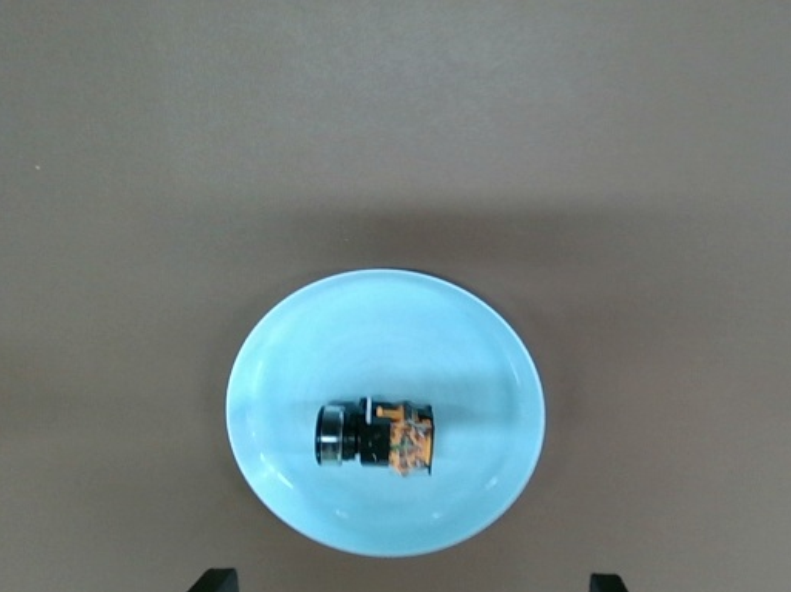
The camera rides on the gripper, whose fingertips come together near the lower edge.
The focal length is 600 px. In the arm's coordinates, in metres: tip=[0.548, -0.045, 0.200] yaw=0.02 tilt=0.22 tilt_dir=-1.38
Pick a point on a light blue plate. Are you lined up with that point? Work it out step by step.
Light blue plate: pixel (395, 336)
Spot straight below the gripper: (423, 360)
Offset right in the picture ≈ -0.016 m
Offset up in the picture ≈ 0.015 m
Picture right, in the arm's axes = (cos(yaw), sin(yaw)) = (cos(0.02), sin(0.02)) = (1.000, 0.020)
Picture up, in the arm's axes = (-sin(yaw), cos(yaw)) = (-0.020, 1.000)
Move = offset right · picture right + offset up · picture up = -0.016 · (1.000, 0.020) + 0.015 · (-0.020, 1.000) = (-0.016, 0.015) m
Goal = tip + move = (0.548, -0.045) + (-0.016, 0.015) = (0.532, -0.030) m
Length of the move = √((-0.016)² + 0.015²) = 0.022 m
Lined up (within 0.02 m)? 0.022 ≥ 0.02, so no
